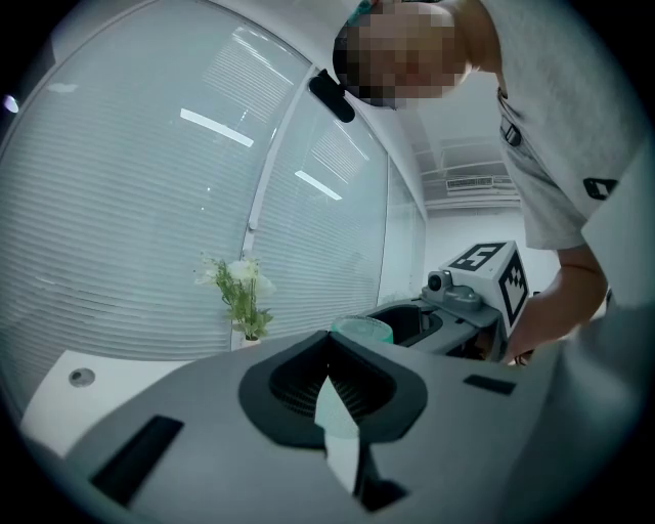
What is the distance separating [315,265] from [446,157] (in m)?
3.28

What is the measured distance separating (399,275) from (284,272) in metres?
1.47

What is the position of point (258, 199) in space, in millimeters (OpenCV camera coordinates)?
(-244, -221, 498)

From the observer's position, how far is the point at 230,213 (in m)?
0.46

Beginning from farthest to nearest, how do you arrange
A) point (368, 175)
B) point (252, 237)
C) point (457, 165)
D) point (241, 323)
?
point (457, 165)
point (368, 175)
point (252, 237)
point (241, 323)

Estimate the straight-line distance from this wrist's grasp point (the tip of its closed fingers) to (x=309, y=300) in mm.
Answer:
653

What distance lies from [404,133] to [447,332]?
3.04 m

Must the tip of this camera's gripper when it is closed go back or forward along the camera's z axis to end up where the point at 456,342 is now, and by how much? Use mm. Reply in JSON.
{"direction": "back", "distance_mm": 25}

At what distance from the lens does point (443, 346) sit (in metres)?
0.08

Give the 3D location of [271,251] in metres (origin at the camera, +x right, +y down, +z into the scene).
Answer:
(-0.219, -0.040, 0.585)

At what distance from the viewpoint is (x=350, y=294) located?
38.65 inches

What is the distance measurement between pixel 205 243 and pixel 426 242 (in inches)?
145.17

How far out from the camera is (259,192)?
0.50 meters

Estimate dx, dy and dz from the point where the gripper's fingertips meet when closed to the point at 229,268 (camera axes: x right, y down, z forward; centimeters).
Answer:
(-21.3, -3.8, 18.2)

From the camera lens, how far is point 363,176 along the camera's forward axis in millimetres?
1054

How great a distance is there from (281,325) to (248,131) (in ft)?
2.67

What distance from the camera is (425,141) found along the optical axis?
2046 mm

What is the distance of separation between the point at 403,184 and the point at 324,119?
145.3cm

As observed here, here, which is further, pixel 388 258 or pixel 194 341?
pixel 388 258

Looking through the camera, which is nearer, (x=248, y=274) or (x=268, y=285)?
(x=248, y=274)

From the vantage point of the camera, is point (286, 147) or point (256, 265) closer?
point (256, 265)

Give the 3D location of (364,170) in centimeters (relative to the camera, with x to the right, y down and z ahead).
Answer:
(28.4, -69.6, 106.1)

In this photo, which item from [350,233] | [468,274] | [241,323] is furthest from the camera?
[350,233]

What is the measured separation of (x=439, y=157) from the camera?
2.16m

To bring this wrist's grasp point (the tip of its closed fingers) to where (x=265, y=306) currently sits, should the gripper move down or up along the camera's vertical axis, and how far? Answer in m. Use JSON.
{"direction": "down", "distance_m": 0.126}

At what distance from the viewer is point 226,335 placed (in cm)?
46.0

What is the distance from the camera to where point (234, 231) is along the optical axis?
0.48m
